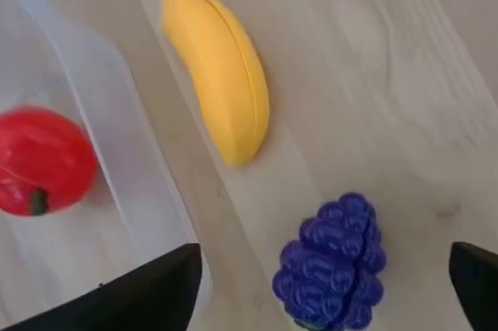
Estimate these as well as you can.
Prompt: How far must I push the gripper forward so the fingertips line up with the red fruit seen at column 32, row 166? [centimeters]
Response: 7.6 cm

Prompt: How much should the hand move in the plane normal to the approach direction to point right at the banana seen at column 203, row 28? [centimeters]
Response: 5.4 cm to the left; 7.3 cm up

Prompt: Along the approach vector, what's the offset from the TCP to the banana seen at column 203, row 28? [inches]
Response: 3.8 in

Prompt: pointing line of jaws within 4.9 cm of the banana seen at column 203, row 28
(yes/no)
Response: no

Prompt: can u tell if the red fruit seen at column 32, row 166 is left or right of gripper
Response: left

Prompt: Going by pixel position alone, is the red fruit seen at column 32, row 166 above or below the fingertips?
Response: above

